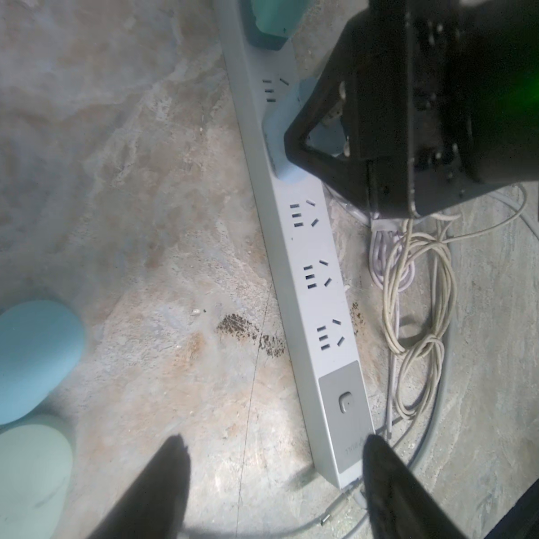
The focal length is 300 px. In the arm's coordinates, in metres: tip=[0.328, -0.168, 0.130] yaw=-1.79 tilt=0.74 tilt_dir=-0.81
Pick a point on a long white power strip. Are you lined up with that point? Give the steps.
Long white power strip: at (262, 72)
Spot straight below the gripper: (191, 377)
Gap right in the image ≈ 0.037 m
Gap up in the image ≈ 0.199 m
Image right, in the arm's axes = (cos(yaw), sin(yaw)) = (cos(-1.79), sin(-1.79)) = (-0.217, -0.976)
Image up, in the arm's axes = (-sin(yaw), cos(yaw)) = (0.976, -0.217)
Move = gap right × image right + gap up × image up = 0.037 × (-0.217, -0.976) + 0.199 × (0.976, -0.217) = (0.186, -0.079) m
New position = tip + move = (0.328, -0.168) + (0.186, -0.079) = (0.514, -0.247) m
Distance to move = √(0.186² + (-0.079)²) = 0.202 m
Lined up (within 0.02 m)? 0.202 ≥ 0.02, so no
